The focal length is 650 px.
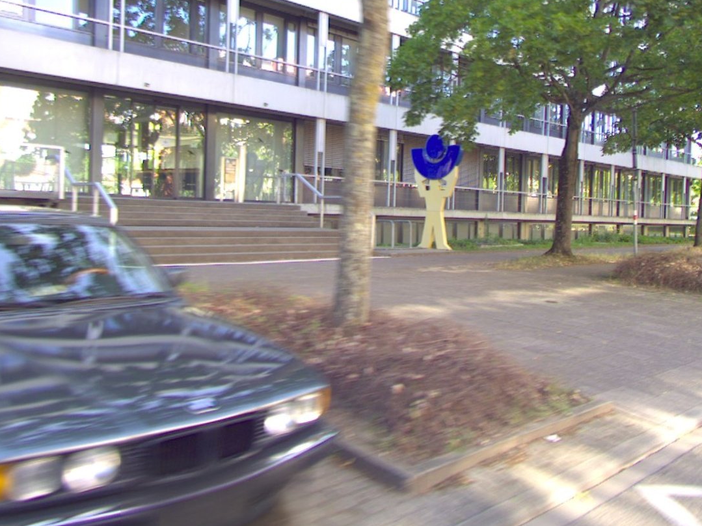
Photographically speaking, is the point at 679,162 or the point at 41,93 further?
the point at 679,162

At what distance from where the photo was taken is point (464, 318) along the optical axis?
832 centimetres

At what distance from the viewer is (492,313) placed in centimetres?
892

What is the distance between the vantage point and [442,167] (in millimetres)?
20304

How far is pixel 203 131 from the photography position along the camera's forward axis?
20212 millimetres

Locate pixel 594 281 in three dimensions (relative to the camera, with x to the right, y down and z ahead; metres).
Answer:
(4.84, 0.33, 13.28)

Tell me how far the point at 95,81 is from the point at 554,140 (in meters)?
23.1

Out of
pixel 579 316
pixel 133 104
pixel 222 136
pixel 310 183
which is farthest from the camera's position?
pixel 310 183

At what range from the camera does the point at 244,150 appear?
19843 millimetres

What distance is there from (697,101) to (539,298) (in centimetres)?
1034

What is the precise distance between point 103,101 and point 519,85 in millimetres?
11419

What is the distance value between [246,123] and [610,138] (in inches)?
483

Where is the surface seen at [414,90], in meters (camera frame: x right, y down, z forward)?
(1.41, -3.70, 14.30)

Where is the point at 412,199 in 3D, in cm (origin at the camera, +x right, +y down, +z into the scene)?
(256, -260, 2738)

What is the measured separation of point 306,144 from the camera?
75.7 ft

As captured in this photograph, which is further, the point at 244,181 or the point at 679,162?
the point at 679,162

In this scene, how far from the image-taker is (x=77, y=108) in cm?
1771

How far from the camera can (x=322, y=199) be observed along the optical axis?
22392 mm

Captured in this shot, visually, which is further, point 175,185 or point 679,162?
point 679,162

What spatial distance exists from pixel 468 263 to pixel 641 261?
3706 mm

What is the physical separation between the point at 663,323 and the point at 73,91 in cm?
1580

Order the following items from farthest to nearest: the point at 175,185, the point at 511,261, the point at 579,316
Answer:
1. the point at 175,185
2. the point at 511,261
3. the point at 579,316

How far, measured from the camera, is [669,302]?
1082 cm
